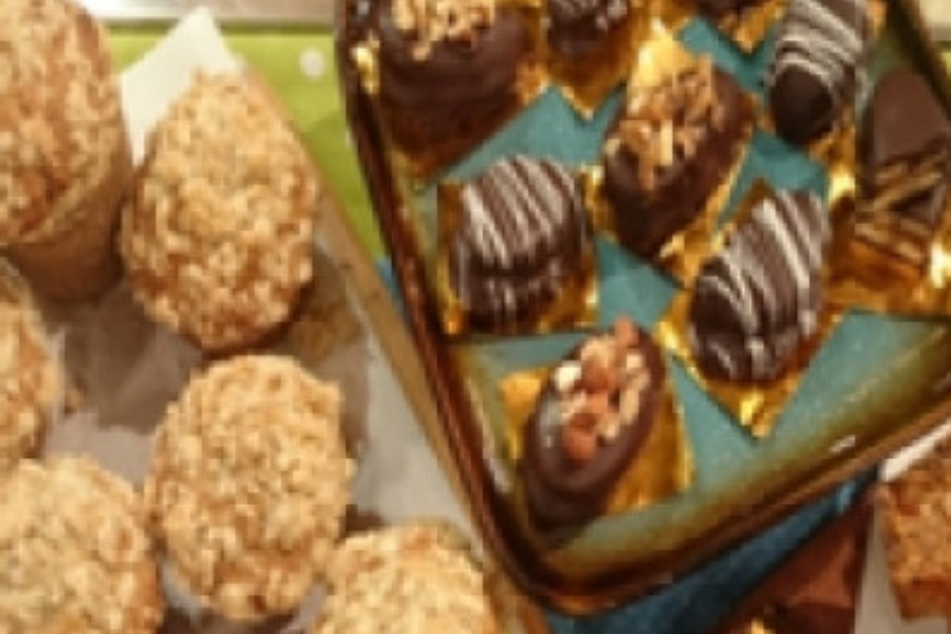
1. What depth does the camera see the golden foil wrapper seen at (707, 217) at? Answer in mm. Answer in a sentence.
I'd estimate 600 mm.
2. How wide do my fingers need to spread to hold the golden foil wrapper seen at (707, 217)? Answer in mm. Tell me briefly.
Maybe 37 mm.
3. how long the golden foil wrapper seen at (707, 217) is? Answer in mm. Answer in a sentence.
It's 63 mm long.
